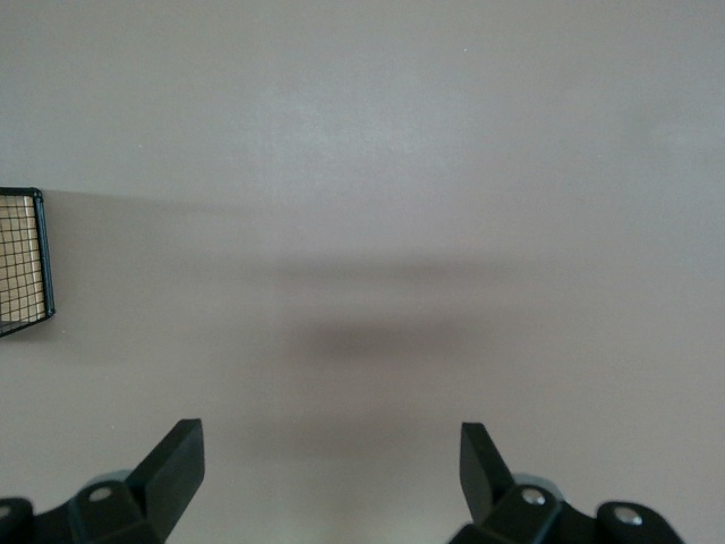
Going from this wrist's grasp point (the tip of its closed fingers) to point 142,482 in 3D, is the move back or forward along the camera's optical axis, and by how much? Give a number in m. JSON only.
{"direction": "back", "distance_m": 0.050}

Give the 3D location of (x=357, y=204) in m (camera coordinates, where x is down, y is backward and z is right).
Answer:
(-0.082, -0.522, -0.010)

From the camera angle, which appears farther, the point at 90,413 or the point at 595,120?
the point at 90,413

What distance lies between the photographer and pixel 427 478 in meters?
0.588

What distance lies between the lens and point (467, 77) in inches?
19.57

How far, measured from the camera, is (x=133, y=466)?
0.582 meters

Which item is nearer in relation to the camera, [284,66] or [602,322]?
[284,66]

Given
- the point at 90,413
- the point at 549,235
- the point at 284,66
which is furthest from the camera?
the point at 90,413

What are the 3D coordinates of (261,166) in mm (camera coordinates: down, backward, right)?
(-126, -513, -122)

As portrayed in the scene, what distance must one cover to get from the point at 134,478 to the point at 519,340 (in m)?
0.510

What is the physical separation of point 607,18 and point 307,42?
0.338 metres

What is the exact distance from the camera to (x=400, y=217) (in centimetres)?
52.5

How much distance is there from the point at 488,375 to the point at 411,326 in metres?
0.120

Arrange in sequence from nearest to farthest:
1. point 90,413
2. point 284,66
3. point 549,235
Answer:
point 284,66 < point 549,235 < point 90,413

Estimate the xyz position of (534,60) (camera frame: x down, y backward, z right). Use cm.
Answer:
(-24.2, -49.4, 19.2)

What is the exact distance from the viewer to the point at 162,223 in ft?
1.720

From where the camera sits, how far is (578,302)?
0.546 m

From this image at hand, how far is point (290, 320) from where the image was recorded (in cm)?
54.7

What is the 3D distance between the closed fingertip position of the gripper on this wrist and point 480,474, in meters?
0.061

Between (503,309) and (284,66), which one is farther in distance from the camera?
(503,309)

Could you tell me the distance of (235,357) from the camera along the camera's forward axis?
1.821 feet

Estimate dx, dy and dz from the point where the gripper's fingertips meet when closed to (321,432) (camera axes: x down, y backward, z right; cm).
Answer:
(14.9, -41.1, -4.7)

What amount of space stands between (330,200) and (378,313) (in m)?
0.151

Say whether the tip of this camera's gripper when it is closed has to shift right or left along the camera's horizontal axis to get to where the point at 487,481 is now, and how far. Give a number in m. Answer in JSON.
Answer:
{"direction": "right", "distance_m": 0.043}

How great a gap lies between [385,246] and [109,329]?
362mm

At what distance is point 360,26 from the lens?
48.6 cm

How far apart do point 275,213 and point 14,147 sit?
0.313 meters
